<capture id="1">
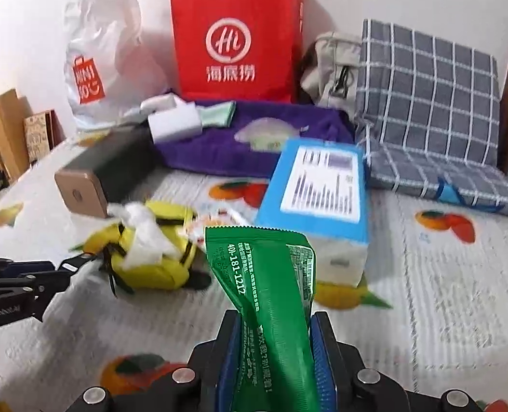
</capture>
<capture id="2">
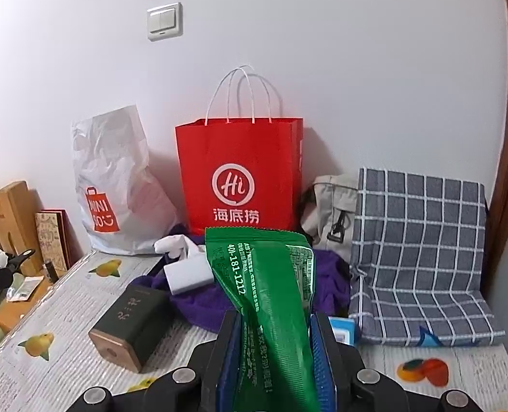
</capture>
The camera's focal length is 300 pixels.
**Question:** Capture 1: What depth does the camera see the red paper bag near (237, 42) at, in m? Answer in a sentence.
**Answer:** Relative to the camera, the red paper bag near (237, 42) sits at a depth of 0.484 m.

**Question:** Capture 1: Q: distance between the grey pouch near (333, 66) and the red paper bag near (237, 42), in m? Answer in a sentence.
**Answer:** The distance from the grey pouch near (333, 66) to the red paper bag near (237, 42) is 0.178 m.

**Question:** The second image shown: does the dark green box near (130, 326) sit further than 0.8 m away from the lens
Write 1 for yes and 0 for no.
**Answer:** 0

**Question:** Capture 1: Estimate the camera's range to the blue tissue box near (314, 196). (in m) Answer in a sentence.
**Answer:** The range from the camera to the blue tissue box near (314, 196) is 0.247 m.

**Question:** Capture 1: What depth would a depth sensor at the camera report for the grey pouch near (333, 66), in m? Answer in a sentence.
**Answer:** The grey pouch near (333, 66) is at a depth of 0.485 m.

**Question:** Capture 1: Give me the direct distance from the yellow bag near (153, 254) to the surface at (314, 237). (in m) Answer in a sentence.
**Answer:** The actual distance between the yellow bag near (153, 254) and the surface at (314, 237) is close to 0.128 m.

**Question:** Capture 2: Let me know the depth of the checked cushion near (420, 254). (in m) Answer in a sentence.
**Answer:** The checked cushion near (420, 254) has a depth from the camera of 0.465 m.

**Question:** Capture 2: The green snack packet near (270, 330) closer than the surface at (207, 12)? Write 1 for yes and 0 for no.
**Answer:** 1

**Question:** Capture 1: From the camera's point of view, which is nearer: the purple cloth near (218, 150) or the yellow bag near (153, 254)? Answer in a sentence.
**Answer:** From the camera's viewpoint, the closer of the purple cloth near (218, 150) and the yellow bag near (153, 254) is the yellow bag.

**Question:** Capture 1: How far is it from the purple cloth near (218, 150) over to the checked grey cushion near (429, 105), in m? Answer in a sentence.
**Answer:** Measured in 3D, the distance from the purple cloth near (218, 150) to the checked grey cushion near (429, 105) is 0.342 m.

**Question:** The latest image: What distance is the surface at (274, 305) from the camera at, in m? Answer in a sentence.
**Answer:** The distance between the lens and the surface at (274, 305) is 0.113 m.

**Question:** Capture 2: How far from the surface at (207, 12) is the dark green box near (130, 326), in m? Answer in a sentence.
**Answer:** In the real scene, the dark green box near (130, 326) and the surface at (207, 12) are separated by 0.641 m, point to point.

